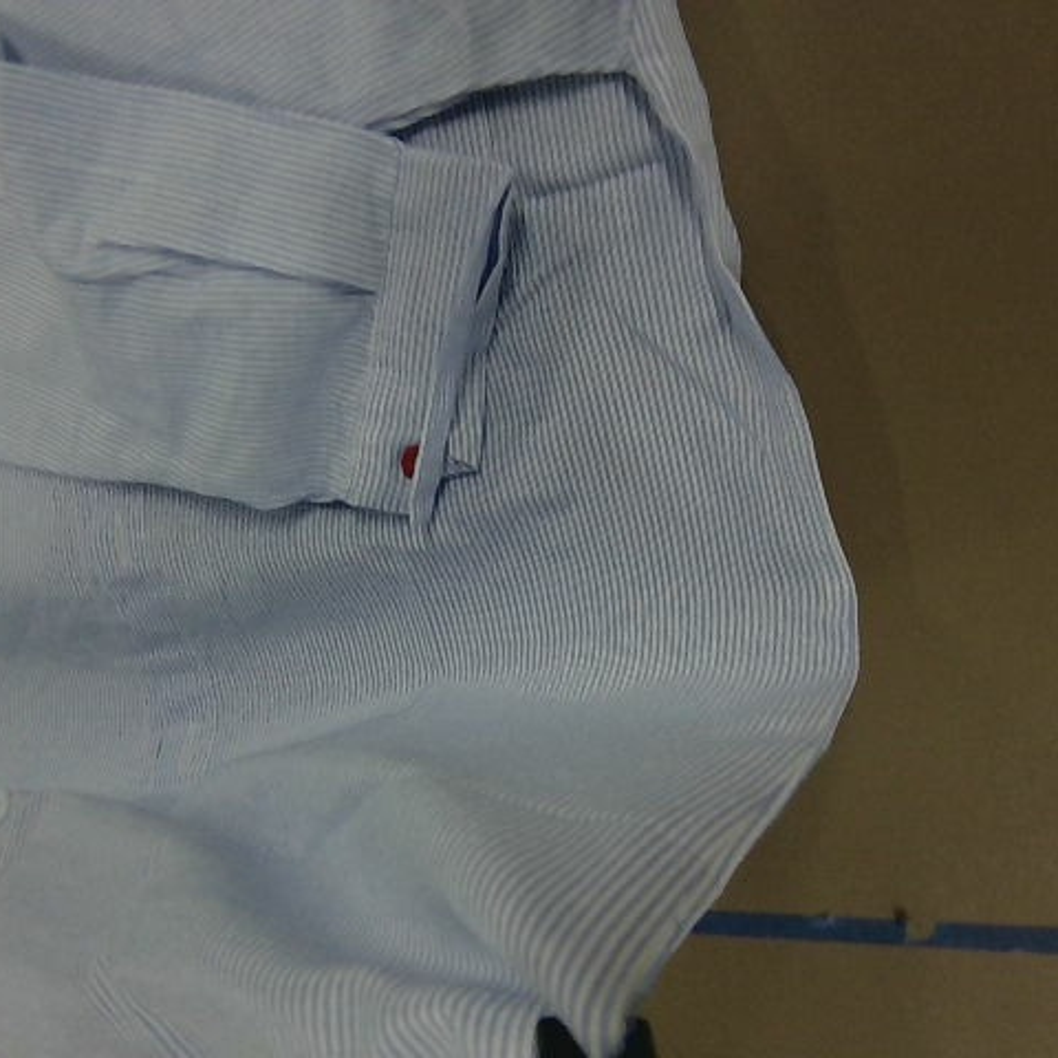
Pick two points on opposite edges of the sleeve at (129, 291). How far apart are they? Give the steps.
Physical span ≈ 14.5 cm
Edge pixels: (97, 478), (164, 89)
Span in the image = √((164 - 97)² + (478 - 89)²) = 395 px
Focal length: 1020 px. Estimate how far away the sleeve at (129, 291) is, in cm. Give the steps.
Distance from the camera = focal length · physical span / span in the image = 1020 · 14.5 / 395 = 37.4 cm
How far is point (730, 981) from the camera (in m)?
0.368
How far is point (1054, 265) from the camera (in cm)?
26.9
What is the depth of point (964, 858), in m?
0.324
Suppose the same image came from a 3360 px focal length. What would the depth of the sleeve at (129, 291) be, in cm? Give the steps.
Distance from the camera = focal length · physical span / span in the image = 3360 · 14.5 / 395 = 123.3 cm
